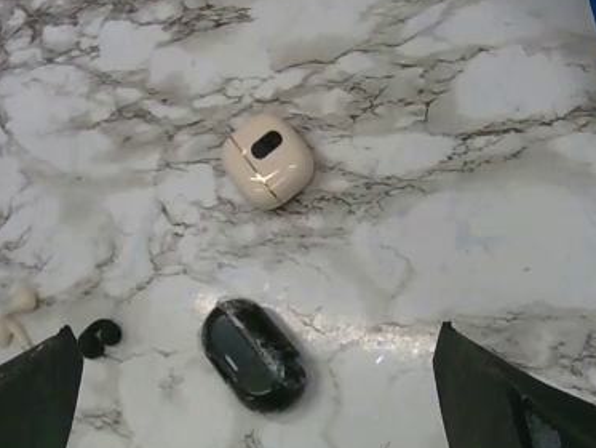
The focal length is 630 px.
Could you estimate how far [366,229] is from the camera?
33.6cm

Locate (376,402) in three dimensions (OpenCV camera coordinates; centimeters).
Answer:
(3.8, 8.8, 30.5)

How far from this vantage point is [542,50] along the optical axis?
33.3cm

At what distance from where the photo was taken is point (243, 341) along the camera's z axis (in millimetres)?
314

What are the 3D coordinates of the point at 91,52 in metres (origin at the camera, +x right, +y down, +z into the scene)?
(-0.150, -0.125, 0.460)

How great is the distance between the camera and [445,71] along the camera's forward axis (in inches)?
13.76

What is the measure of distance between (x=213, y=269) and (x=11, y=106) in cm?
23.2

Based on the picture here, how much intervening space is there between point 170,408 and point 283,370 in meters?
0.083

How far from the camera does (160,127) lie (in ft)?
1.355

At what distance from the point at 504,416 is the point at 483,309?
205mm

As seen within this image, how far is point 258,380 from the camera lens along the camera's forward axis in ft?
1.000

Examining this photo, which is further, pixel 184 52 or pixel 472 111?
pixel 184 52

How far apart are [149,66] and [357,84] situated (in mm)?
153

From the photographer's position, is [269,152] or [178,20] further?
[178,20]

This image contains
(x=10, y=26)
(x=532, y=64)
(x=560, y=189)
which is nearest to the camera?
(x=560, y=189)

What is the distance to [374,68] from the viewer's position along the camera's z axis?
36.7 cm

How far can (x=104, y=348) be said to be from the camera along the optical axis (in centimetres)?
37.4

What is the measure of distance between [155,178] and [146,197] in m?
0.014

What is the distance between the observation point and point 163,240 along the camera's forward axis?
1.257 feet

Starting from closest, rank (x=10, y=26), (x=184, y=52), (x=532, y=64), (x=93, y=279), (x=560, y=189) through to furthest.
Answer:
(x=560, y=189) → (x=532, y=64) → (x=93, y=279) → (x=184, y=52) → (x=10, y=26)

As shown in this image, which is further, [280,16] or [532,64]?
[280,16]

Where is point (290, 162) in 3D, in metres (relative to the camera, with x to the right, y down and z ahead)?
(-0.005, -0.033, 0.342)

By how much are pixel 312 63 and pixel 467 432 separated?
0.295 meters
